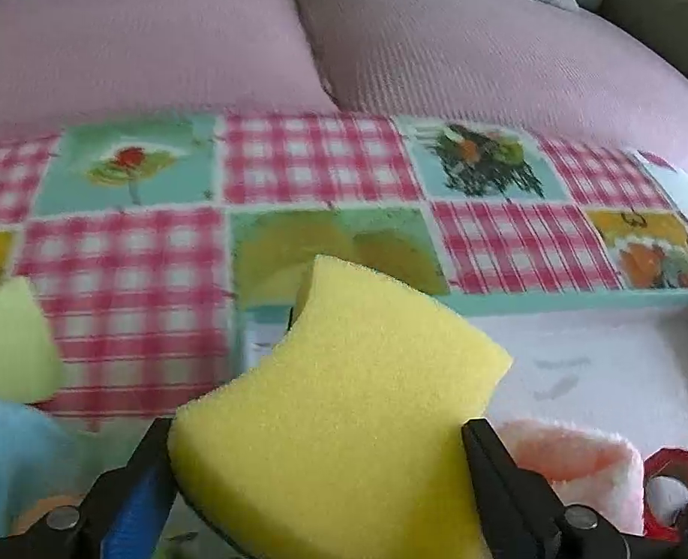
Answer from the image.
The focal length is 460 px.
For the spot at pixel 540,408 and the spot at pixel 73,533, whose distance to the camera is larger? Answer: spot at pixel 540,408
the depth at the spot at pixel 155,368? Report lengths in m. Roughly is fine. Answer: 0.20
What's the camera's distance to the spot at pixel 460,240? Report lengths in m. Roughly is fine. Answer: 0.27
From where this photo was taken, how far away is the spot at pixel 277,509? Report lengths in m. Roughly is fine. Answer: 0.09
